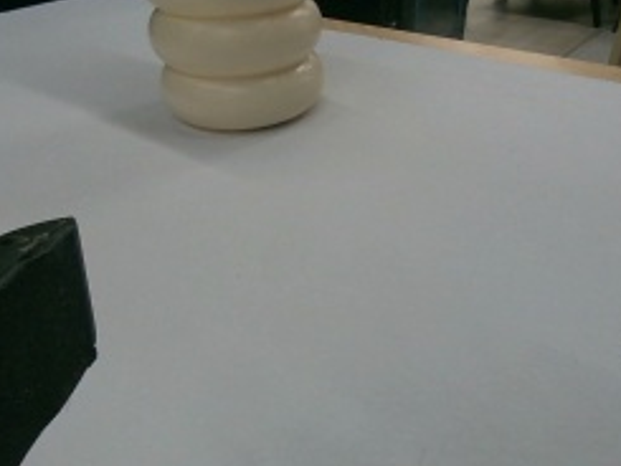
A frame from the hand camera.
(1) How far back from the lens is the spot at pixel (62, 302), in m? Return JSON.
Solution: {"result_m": 0.083}
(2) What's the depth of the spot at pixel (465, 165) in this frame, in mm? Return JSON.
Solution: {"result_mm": 290}
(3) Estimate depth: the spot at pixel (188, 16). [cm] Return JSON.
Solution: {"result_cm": 29.7}
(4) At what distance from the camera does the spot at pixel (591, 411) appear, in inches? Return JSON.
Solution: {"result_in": 6.3}
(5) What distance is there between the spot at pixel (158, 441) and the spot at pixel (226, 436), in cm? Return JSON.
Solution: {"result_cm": 2.0}
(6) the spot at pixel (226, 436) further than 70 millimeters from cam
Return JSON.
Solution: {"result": true}
